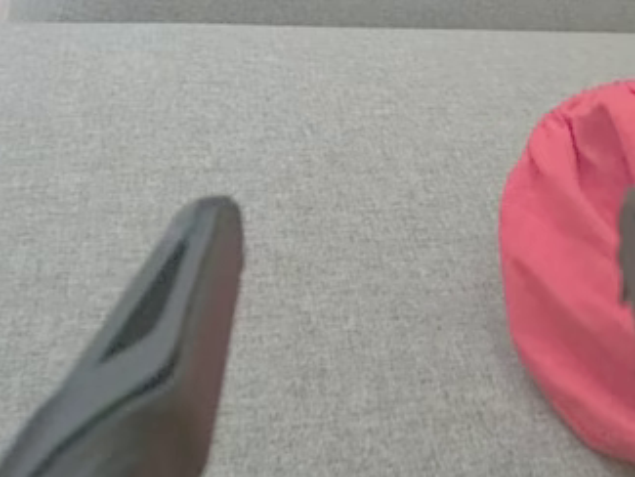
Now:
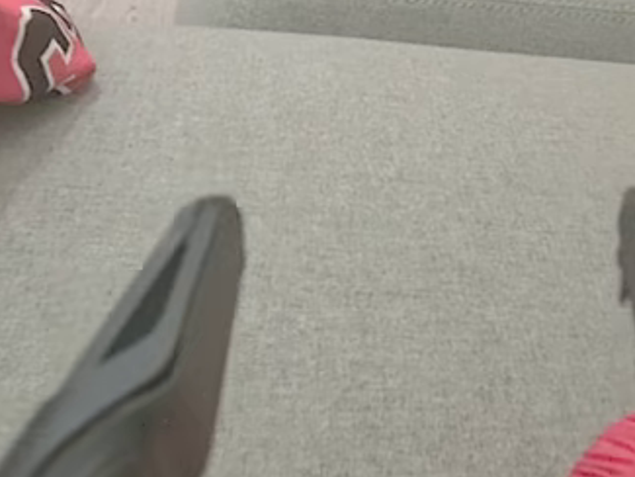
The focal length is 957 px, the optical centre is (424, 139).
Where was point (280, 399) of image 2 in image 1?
hidden
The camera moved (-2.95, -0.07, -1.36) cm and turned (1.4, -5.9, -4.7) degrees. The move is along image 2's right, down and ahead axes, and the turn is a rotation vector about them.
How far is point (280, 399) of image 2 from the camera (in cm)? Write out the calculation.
Same point in image 1: hidden, so can't triangulate
Depth by eye ≈ 25.2 cm
